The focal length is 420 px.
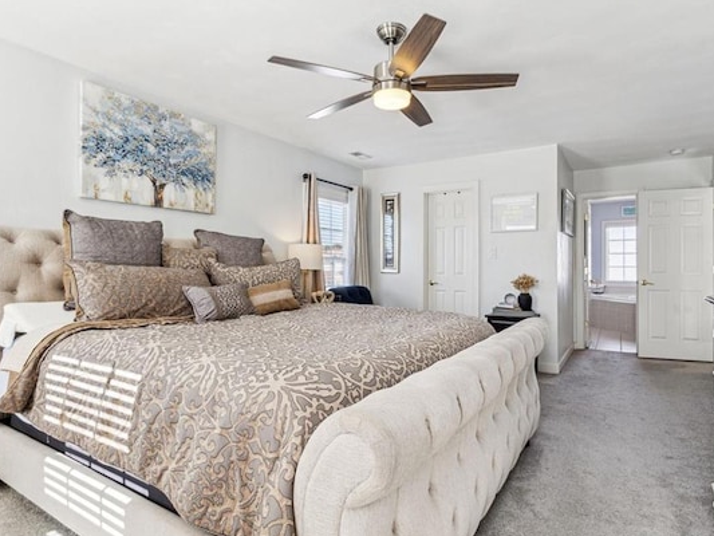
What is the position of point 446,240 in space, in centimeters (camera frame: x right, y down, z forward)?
(113, -35, 527)

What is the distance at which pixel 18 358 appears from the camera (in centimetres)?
206

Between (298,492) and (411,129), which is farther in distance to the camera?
(411,129)

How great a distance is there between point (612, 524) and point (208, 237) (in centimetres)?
306

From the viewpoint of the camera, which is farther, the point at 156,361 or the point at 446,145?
the point at 446,145

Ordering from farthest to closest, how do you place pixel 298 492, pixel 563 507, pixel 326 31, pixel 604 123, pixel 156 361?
pixel 604 123
pixel 326 31
pixel 563 507
pixel 156 361
pixel 298 492

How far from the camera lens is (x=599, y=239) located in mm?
9390

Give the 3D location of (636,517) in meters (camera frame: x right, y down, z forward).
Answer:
(1.25, 1.12, 1.82)

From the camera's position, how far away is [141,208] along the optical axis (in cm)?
321

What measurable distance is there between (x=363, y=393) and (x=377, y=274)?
172 inches

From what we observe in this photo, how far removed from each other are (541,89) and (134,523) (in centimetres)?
336

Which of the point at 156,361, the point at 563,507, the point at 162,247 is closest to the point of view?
the point at 156,361

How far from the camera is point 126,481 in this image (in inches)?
61.6

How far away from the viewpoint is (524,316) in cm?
415

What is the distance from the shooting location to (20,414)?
203 centimetres

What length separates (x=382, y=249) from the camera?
5.59m

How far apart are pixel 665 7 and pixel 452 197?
3.25 m

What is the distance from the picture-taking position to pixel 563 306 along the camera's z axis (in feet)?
15.7

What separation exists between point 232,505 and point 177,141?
297 centimetres

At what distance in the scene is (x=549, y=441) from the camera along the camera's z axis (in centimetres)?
264

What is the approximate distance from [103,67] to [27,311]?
1.63m

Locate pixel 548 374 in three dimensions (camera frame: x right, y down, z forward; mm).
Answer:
(2022, 1120, 4354)

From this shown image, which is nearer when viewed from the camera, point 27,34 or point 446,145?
point 27,34
